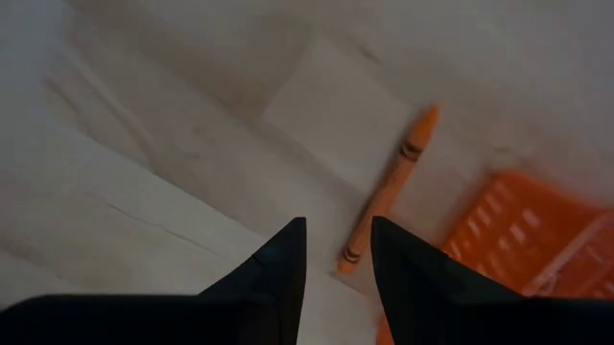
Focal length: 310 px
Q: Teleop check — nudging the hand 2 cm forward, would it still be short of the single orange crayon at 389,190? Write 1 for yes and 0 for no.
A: 1
